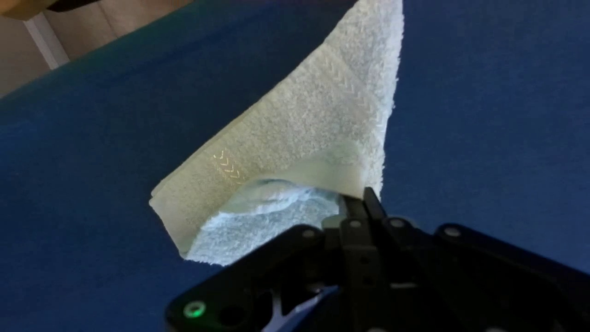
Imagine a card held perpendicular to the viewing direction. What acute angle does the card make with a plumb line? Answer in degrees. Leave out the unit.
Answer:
79
